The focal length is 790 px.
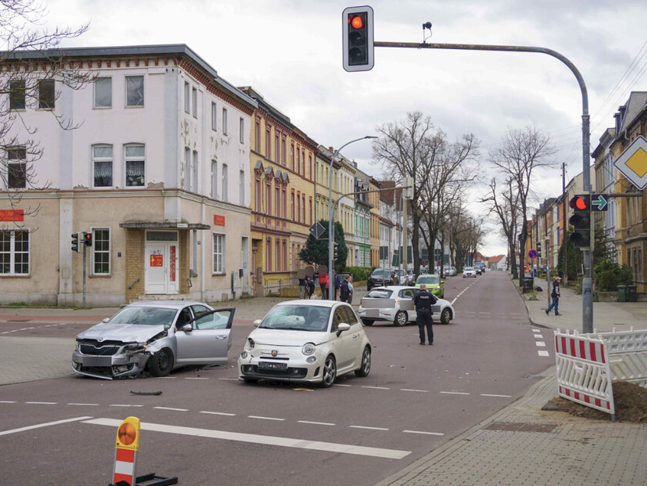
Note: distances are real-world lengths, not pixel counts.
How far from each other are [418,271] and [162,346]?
59.6 meters

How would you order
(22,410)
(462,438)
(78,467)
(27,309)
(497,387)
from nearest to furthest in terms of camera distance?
(78,467) → (462,438) → (22,410) → (497,387) → (27,309)

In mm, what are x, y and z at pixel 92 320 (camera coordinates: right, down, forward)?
(-8806, 2930, 30008)

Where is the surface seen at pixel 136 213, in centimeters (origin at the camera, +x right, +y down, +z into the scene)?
(-831, -131, 3509)

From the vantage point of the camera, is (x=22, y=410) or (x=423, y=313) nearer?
(x=22, y=410)

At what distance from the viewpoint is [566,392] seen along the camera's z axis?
1143 centimetres

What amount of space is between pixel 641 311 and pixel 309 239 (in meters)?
25.0

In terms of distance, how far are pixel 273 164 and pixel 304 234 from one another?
10.4 meters

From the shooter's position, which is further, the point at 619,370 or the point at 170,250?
the point at 170,250

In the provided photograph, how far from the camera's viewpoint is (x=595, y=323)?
30.6 meters

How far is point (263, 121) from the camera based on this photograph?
50.5 metres

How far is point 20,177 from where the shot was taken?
15984mm

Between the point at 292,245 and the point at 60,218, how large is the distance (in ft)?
81.1

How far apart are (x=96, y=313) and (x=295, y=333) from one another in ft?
67.6

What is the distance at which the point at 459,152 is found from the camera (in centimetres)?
6925

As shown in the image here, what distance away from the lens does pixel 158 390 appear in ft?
43.3

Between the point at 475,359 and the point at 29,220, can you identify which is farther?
the point at 29,220

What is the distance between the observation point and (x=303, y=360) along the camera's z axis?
43.9ft

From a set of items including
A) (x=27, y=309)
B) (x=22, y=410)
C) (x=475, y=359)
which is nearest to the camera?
(x=22, y=410)

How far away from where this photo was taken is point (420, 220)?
247ft

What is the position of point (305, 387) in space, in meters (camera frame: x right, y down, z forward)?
(-0.32, 2.54, 13.94)

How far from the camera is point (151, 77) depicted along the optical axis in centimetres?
3526

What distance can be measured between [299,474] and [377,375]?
847 cm
